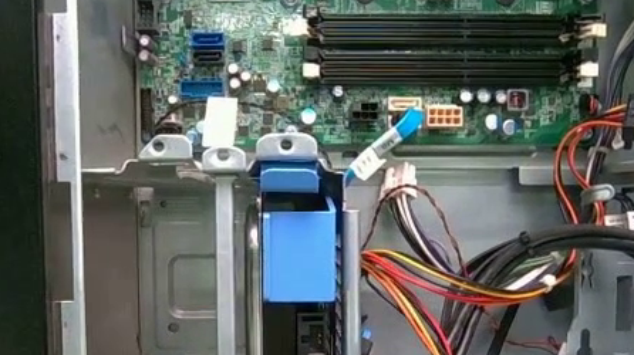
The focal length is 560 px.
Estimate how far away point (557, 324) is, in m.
0.329
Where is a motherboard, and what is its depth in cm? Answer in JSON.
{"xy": [340, 6], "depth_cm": 30.2}
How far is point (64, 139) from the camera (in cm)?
15.1
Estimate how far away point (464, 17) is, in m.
0.298
